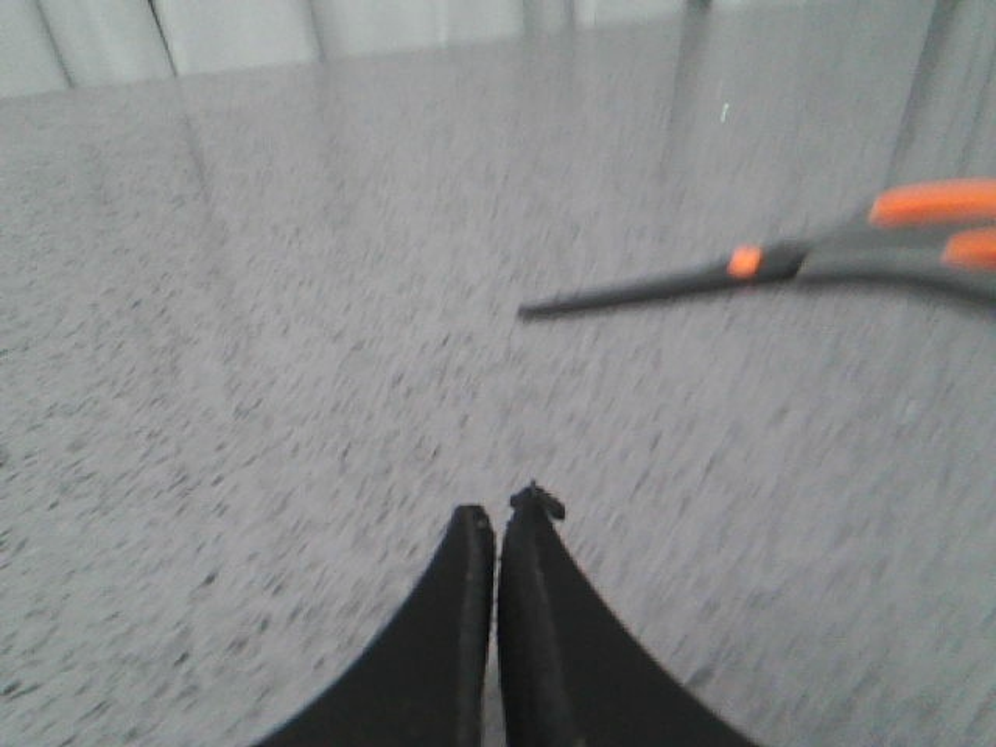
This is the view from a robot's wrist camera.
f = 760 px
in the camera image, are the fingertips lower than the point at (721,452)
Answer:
yes
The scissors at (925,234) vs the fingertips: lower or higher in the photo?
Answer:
higher
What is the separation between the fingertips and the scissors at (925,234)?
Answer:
243 mm
